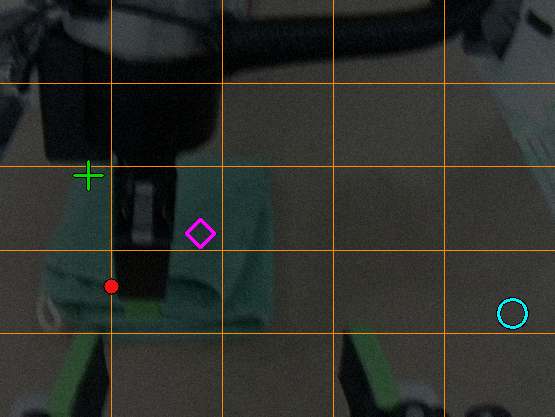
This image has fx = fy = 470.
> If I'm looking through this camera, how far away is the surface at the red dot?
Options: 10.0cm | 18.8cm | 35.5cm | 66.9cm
35.5cm
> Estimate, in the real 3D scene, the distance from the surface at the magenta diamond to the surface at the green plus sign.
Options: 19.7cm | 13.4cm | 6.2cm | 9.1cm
13.4cm
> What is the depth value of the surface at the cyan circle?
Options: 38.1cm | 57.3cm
38.1cm
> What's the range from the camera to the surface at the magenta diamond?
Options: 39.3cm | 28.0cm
39.3cm
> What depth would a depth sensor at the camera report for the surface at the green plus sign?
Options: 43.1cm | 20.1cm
43.1cm
